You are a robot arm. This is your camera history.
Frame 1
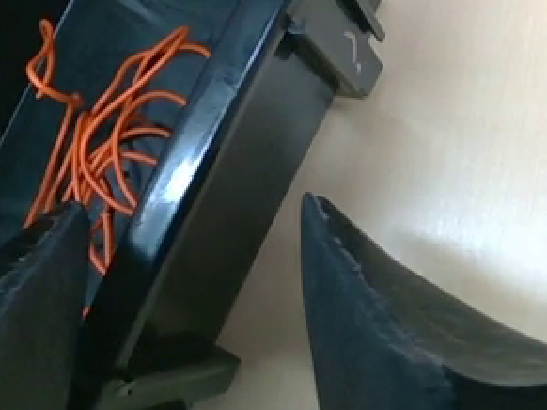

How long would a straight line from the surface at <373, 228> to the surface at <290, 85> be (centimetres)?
~5.1 centimeters.

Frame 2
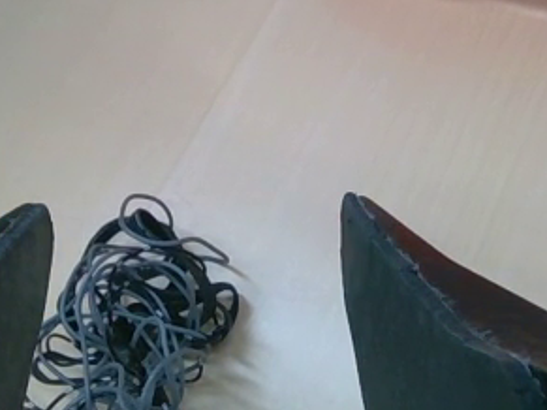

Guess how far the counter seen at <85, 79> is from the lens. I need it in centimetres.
~38.5 centimeters.

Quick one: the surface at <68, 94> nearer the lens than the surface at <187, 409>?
No.

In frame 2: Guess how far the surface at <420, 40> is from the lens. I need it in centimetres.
~33.7 centimeters.

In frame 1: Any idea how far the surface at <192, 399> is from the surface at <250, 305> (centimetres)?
~3.1 centimeters.

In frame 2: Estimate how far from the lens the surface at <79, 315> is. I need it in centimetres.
~27.2 centimeters.

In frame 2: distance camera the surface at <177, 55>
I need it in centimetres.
~37.4 centimeters.

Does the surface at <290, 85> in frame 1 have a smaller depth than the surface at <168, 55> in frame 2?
Yes.

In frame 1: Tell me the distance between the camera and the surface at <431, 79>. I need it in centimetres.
~20.1 centimeters.

